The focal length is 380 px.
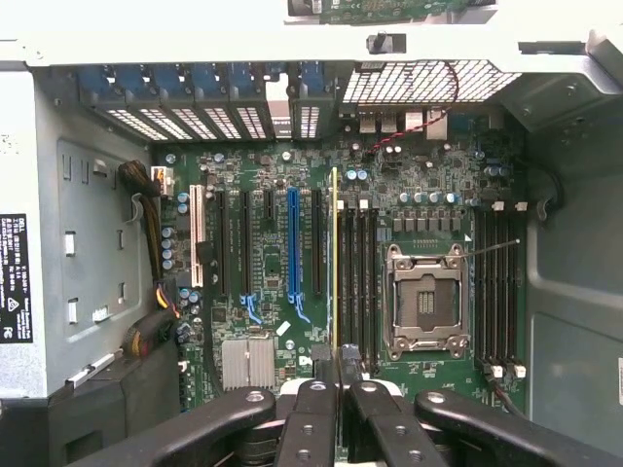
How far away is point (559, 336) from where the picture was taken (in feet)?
1.003

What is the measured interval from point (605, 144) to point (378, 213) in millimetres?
165

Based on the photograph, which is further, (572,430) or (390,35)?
(572,430)

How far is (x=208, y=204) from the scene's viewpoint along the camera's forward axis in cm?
33.6

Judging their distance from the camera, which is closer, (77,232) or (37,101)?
(37,101)

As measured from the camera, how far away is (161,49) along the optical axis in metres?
0.183

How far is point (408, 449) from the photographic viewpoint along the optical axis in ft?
0.247

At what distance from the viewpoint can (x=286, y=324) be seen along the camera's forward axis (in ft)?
1.117

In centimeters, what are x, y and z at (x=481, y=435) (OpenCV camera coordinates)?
(3.9, 4.5, 8.7)

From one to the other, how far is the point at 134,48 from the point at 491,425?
207 millimetres

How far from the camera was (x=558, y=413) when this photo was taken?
30.7 centimetres

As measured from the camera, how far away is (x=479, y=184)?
34.2 cm

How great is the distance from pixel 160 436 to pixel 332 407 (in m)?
0.041

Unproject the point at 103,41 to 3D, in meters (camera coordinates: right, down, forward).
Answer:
(-0.099, -0.095, 0.182)

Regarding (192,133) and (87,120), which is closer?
(87,120)

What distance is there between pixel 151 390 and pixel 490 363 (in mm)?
277

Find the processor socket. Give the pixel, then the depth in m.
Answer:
[426, 303], 0.341 m

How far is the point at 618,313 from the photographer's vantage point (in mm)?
249
